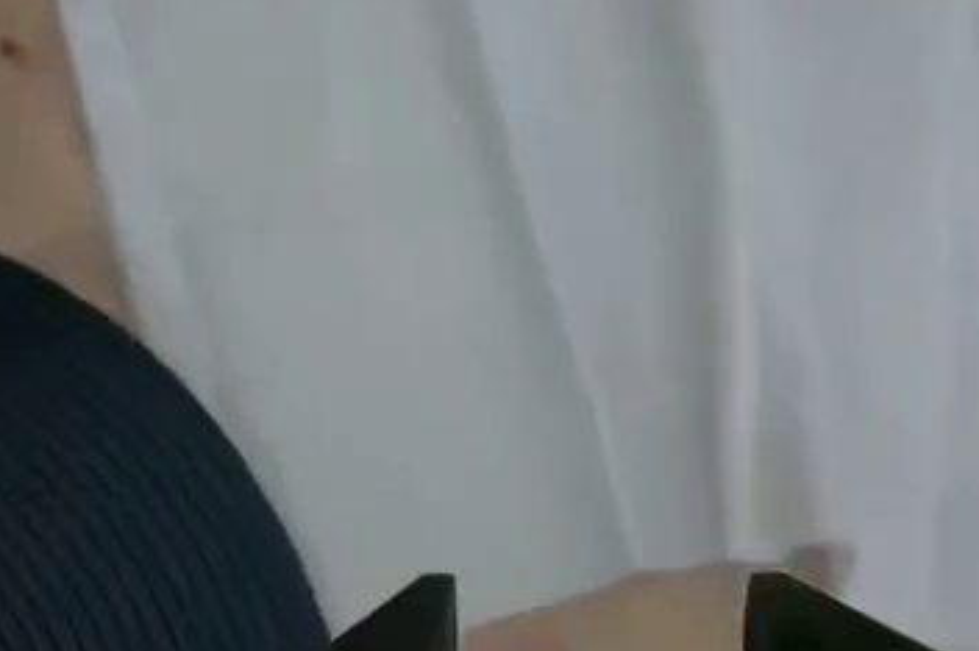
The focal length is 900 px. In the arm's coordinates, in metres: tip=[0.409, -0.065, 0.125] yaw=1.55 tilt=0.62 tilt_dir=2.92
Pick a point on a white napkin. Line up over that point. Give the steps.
White napkin: pixel (538, 185)
Where the gripper would land: (478, 642)
Error right in the image ≈ 0.016 m
Error up in the image ≈ 0.132 m
Image right, in the arm's axes = (cos(yaw), sin(yaw)) = (cos(1.55), sin(1.55)) = (0.021, 1.000)
Image up, in the arm's axes = (-sin(yaw), cos(yaw)) = (-1.000, 0.021)
Move = error right * image right + error up * image up = 0.016 * (0.021, 1.000) + 0.132 * (-1.000, 0.021) = (-0.132, 0.019) m
New position = tip + move = (0.409, -0.065) + (-0.132, 0.019) = (0.277, -0.046) m
Distance to move = sqrt((-0.132)^2 + 0.019^2) = 0.133 m
Lined up to begin with (within 0.02 m)? 0.133 >= 0.02, so no
